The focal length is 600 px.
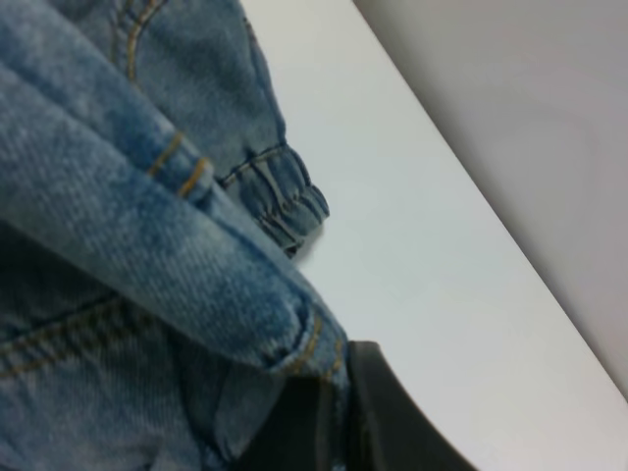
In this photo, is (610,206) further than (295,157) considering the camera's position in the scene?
Yes

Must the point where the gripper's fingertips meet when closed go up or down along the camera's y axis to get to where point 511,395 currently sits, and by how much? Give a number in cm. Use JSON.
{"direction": "down", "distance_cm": 6.8}

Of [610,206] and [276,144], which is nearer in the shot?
[276,144]

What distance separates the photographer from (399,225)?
33.0 cm

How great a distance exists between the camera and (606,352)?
0.43 m

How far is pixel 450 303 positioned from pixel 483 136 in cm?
10.2

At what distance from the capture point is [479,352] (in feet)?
1.17

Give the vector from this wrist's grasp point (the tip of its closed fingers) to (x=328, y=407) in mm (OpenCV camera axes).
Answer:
(0, -3, -26)

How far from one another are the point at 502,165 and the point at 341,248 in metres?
0.13

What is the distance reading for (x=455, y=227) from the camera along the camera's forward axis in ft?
1.17

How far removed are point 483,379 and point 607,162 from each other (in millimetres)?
141

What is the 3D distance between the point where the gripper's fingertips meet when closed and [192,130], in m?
0.16

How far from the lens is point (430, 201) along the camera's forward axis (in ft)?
1.14

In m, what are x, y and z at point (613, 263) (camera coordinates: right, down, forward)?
(0.182, 0.016, 0.368)

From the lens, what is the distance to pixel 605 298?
1.300 feet

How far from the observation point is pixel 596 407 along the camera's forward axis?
42.3 centimetres

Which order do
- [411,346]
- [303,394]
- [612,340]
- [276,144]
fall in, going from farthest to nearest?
[612,340] → [411,346] → [276,144] → [303,394]

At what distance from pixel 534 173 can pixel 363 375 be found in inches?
11.33

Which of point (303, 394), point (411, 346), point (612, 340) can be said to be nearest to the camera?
point (303, 394)

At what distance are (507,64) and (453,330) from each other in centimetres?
14.9

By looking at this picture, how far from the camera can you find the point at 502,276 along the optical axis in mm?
379

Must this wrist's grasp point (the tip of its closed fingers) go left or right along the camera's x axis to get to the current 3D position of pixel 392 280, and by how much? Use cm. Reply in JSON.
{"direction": "right", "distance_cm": 3.9}

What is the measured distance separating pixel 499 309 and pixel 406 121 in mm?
131

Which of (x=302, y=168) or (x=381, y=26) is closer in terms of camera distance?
(x=302, y=168)

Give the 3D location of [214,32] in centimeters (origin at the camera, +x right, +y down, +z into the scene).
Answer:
(-4.2, -8.6, 25.2)

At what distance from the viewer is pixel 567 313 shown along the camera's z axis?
1.382ft

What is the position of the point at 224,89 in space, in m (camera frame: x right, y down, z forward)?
(-0.039, -0.063, 0.255)
